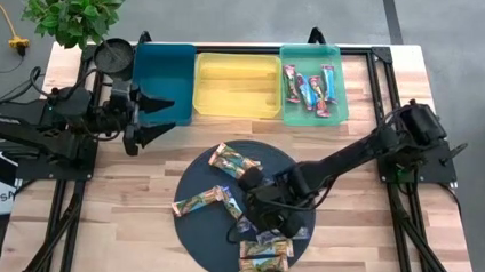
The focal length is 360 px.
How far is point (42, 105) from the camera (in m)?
0.734
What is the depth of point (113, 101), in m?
0.700
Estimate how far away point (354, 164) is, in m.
0.688
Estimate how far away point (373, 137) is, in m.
0.673
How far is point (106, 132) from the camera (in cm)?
74.5
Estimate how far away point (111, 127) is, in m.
0.734
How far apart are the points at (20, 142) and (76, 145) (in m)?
0.127
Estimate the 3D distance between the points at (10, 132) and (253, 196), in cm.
57.8
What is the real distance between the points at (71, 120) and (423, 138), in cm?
65.2
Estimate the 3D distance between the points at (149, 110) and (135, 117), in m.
0.057
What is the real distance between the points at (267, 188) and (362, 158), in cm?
20.7
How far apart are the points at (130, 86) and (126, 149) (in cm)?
16.4
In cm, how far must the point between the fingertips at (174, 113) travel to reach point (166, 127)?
4.5
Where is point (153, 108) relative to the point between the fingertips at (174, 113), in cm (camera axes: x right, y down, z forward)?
-5.0, -1.2, 3.4
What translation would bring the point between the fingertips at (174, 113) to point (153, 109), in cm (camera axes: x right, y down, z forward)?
-5.1, -0.9, 3.6
